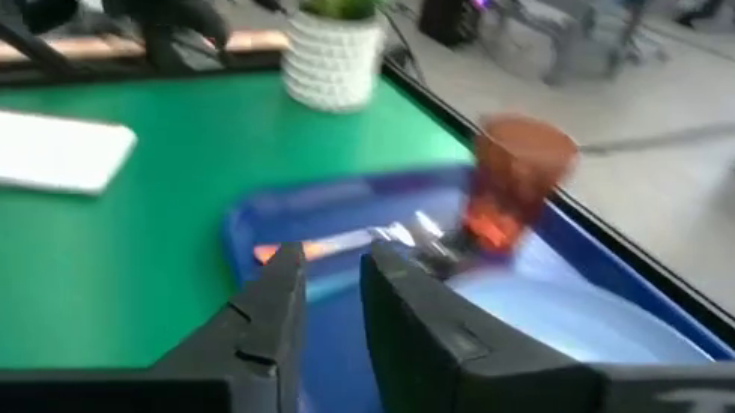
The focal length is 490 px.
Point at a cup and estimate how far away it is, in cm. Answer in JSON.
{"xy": [525, 150], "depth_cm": 46.8}
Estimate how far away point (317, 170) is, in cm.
56.9
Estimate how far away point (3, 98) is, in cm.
62.0
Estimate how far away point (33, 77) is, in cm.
65.6
